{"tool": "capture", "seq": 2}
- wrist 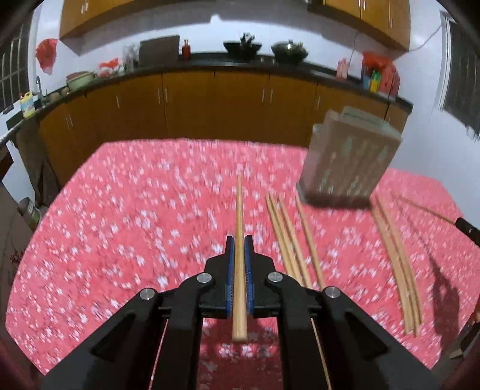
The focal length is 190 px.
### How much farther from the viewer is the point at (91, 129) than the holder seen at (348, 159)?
Around 96.7 centimetres deeper.

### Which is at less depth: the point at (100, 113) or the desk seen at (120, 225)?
The desk seen at (120, 225) is nearer the lens.

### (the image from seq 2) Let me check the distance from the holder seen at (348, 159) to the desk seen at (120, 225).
Best guess: 31.9 centimetres.

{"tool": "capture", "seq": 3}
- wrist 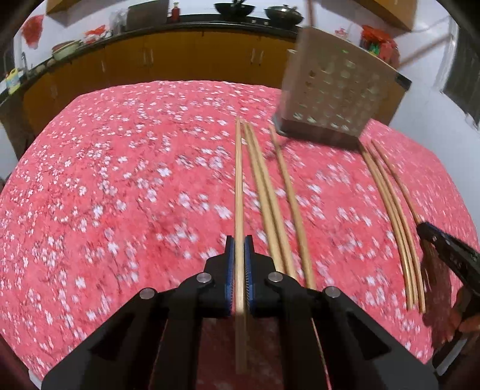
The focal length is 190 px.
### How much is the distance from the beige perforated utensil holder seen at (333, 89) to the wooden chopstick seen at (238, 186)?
Approximately 15.6 centimetres.

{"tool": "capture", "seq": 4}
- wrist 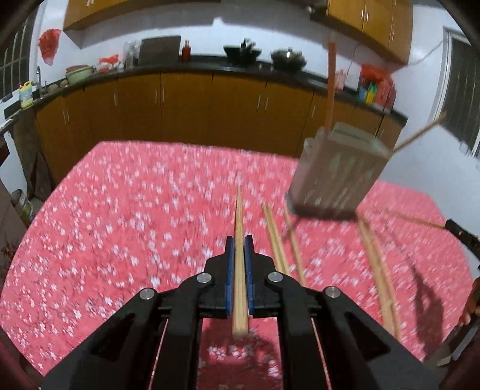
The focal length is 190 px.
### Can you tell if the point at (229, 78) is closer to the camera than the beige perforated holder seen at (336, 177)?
No.

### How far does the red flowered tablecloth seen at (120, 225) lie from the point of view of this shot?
It's 21.8 centimetres away.

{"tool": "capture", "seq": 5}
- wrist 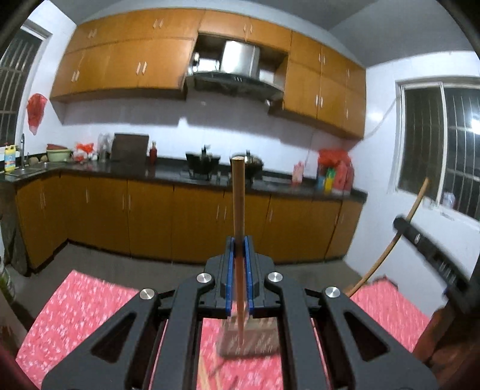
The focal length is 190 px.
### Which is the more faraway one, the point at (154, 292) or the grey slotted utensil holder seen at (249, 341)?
The grey slotted utensil holder seen at (249, 341) is farther.

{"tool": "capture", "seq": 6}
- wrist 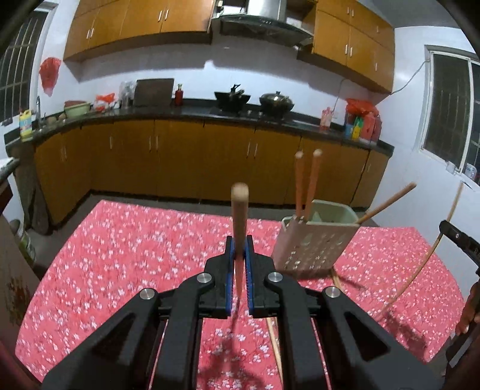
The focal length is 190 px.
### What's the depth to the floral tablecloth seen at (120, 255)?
Around 29.7 centimetres.

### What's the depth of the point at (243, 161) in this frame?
The point at (243, 161) sits about 142.6 centimetres away.

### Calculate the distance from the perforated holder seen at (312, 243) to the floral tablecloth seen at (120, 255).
About 35.6 centimetres.

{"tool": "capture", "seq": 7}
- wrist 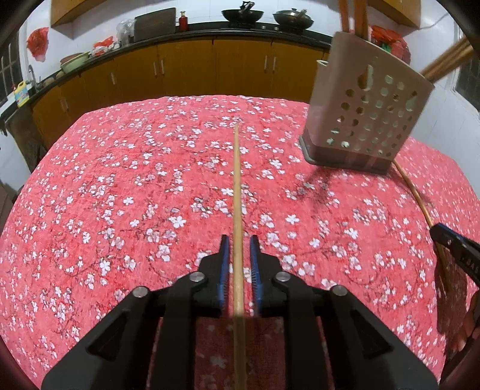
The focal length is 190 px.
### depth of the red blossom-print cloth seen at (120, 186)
The depth is 16.0 centimetres.

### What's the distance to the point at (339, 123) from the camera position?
Estimated at 15.1 centimetres.

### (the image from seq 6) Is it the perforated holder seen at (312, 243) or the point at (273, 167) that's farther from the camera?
The more distant is the point at (273, 167).

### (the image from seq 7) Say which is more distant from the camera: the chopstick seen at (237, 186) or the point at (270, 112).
It would be the point at (270, 112).

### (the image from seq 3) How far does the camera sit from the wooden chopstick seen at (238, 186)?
Its depth is about 15.8 centimetres.

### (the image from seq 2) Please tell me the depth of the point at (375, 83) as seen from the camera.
It's 128.3 centimetres away.

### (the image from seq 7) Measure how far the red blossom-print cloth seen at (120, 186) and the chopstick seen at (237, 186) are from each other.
My estimate is 11.9 centimetres.

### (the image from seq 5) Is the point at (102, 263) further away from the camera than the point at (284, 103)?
No.

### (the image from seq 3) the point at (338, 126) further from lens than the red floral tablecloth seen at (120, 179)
Yes.

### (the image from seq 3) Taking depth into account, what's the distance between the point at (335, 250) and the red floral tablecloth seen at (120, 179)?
Just about 20.5 centimetres.

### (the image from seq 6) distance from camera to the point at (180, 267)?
Maybe 31.2 centimetres.

